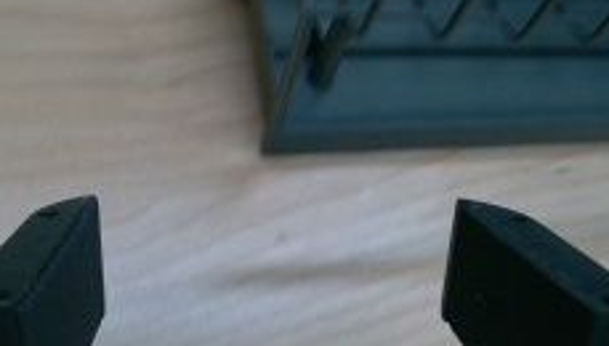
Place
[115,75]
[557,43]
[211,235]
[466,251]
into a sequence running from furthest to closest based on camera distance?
[557,43] → [115,75] → [211,235] → [466,251]

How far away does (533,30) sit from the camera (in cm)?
22.6

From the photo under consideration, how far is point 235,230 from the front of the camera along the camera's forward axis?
17.9cm

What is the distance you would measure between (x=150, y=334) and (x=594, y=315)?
11.4 cm

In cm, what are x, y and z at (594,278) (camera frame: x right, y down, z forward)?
(3.7, 1.4, 8.1)

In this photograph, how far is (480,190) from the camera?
218 millimetres

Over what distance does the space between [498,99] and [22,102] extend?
16.5cm

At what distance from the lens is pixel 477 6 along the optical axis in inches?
8.92

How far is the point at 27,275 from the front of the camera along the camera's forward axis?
0.069 meters

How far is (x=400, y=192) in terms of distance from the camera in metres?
0.207

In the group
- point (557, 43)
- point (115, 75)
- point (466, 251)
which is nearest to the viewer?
point (466, 251)

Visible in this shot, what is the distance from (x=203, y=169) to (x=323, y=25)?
0.061 metres

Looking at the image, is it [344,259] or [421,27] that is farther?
[421,27]

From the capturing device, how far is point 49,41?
20.1 centimetres

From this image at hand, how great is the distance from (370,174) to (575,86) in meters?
0.087

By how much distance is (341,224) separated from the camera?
19.2cm

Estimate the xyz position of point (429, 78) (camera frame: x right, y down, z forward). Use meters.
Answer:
(0.042, -0.033, 0.211)

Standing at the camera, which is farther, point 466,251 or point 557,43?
point 557,43

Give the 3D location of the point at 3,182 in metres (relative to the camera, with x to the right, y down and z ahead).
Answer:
(-0.091, 0.003, 0.164)

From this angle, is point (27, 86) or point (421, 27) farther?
point (421, 27)

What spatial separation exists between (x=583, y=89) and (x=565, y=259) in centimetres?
16.7

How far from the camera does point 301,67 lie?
19.5 centimetres
